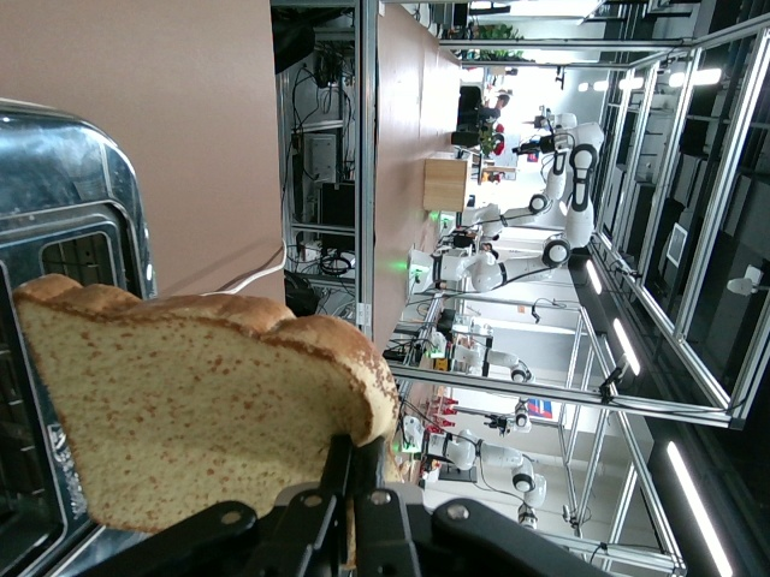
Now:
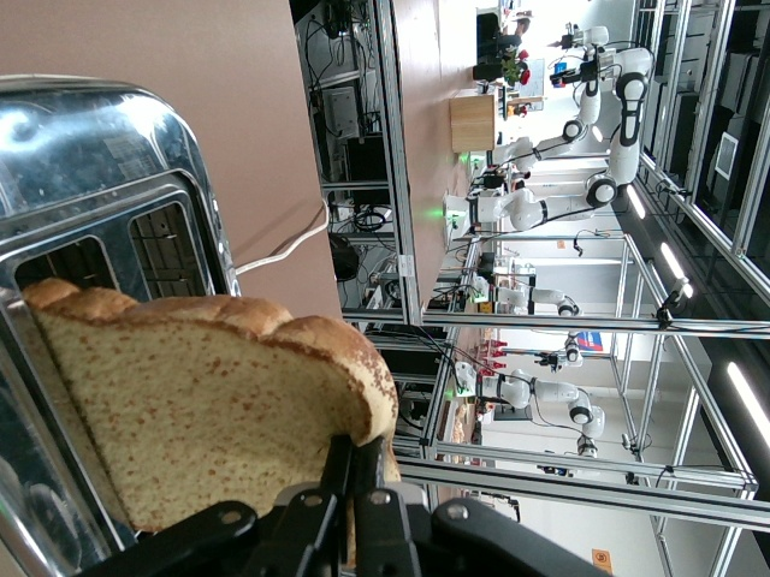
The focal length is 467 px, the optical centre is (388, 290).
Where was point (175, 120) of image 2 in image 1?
[114, 154]
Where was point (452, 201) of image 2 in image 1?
[418, 256]
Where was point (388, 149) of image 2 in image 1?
[358, 198]
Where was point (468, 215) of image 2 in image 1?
[431, 271]
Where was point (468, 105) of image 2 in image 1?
[442, 167]
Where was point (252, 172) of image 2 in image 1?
[211, 206]
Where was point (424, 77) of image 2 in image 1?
[402, 136]
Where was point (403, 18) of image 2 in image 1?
[387, 80]
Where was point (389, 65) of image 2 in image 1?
[368, 120]
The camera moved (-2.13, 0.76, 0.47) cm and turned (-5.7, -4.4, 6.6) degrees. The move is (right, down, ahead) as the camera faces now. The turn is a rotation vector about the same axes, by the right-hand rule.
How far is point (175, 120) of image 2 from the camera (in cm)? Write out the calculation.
In image 1: (114, 154)
Lens distortion: small
Corrected for the turn = (114, 154) rotated by (5.7, 4.4, -6.6) degrees = (137, 140)
Parallax in x = 137 - 175 = -38 px
Pixels from centre = 137 - 388 = -251 px
Depth = (focal length × move right - pixels from centre × move ahead) / parallax = (467 × (-2.13) - (-251) × 0.47) / (-38) = (-994.71 - (-117.97)) / (-38) = -876.74 / (-38) = 23.1 cm
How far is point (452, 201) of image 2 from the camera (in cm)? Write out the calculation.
In image 1: (418, 256)
Lens distortion: small
Corrected for the turn = (418, 256) rotated by (5.7, 4.4, -6.6) degrees = (448, 203)
Parallax in x = 448 - 452 = -4 px, too small to triangulate
Estimated depth ≈ 209.1 cm
